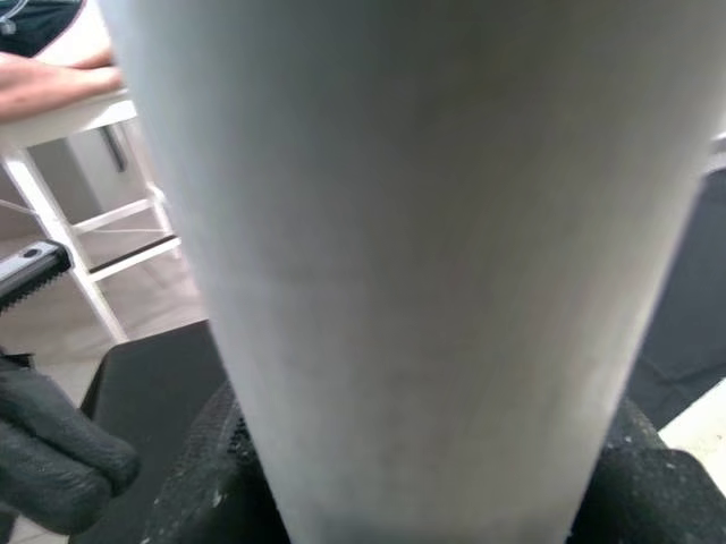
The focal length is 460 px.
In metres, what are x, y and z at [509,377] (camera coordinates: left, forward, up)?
(-0.016, 0.049, -0.012)

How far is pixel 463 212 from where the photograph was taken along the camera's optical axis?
4.0cm

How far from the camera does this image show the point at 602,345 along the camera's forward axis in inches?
2.00

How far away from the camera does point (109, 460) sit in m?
0.16

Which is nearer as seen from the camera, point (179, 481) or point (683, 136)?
point (683, 136)

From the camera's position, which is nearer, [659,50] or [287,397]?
[659,50]

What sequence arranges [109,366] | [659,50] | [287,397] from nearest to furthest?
[659,50] < [287,397] < [109,366]

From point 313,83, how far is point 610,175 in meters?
0.03

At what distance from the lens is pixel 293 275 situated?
0.151 feet

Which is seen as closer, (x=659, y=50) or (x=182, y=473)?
(x=659, y=50)

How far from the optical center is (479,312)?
0.147 feet

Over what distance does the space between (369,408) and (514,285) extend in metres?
0.02

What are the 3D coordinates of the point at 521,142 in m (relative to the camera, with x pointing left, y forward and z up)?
(-0.013, 0.038, 0.010)

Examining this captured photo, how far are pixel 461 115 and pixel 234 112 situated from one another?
0.063ft

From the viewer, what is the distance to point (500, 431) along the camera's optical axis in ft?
0.17

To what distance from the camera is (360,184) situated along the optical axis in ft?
0.13

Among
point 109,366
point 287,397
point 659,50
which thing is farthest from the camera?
point 109,366

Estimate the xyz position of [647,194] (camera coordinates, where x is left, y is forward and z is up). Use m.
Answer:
(-0.026, 0.042, 0.007)

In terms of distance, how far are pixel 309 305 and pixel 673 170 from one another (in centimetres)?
3.7

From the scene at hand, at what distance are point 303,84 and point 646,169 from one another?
1.21 inches

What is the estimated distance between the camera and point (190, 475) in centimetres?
6.2

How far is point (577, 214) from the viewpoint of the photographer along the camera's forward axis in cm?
4.1
